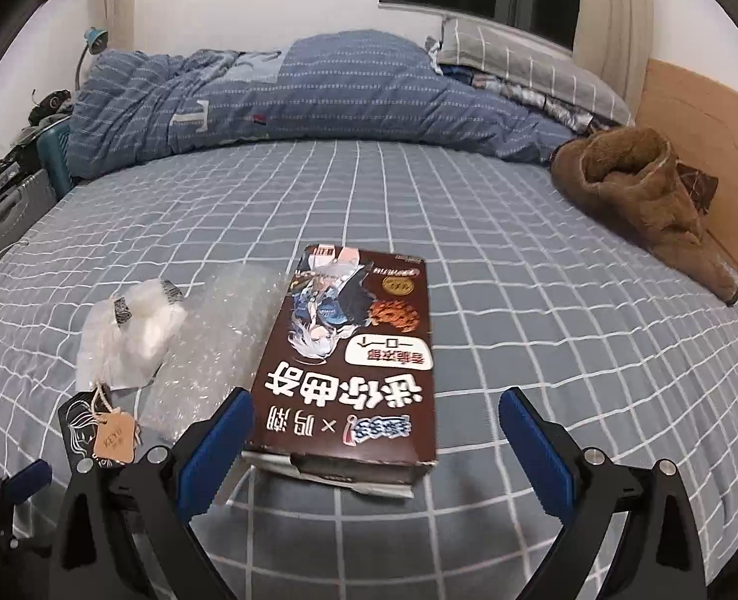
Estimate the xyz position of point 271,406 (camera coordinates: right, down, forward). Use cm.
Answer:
(-4.6, 4.9, 13.1)

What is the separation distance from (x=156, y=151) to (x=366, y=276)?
2.716 feet

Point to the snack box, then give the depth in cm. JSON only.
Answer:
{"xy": [358, 362], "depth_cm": 14.9}

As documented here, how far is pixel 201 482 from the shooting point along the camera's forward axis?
0.205 ft

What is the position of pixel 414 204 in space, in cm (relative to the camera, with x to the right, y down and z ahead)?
(6.4, -13.6, 41.2)

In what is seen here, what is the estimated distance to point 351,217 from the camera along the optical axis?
368mm

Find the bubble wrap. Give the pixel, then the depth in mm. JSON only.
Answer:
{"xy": [215, 342], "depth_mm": 171}

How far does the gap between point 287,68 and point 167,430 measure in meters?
0.750

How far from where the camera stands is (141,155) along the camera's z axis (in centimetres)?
60.7

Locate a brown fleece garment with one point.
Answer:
[643,199]

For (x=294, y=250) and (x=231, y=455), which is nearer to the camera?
(x=231, y=455)

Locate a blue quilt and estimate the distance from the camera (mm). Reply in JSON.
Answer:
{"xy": [299, 96], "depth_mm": 565}

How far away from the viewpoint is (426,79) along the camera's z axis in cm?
57.2

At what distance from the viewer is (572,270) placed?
305 mm

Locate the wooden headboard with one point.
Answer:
(707, 135)

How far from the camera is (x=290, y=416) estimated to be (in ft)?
0.418

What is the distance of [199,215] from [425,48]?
2.478 feet

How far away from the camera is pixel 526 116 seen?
622 millimetres

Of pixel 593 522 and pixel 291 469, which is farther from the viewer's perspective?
pixel 291 469

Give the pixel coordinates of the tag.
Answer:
(114, 438)

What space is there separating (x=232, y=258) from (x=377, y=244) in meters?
0.156

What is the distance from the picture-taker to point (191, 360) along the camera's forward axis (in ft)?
0.531

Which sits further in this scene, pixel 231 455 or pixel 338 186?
pixel 338 186
